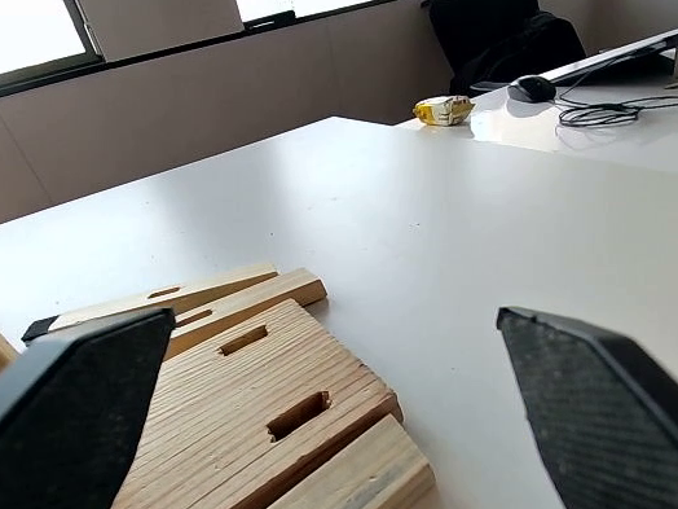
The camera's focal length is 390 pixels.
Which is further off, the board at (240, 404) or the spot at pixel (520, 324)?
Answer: board at (240, 404)
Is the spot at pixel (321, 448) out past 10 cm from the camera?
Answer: yes
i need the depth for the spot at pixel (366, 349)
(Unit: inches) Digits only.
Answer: 10.9
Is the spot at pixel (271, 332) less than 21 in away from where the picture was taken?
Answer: yes
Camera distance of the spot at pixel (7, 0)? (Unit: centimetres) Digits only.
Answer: 118.5
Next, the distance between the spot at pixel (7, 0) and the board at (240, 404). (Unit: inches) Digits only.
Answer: 60.6
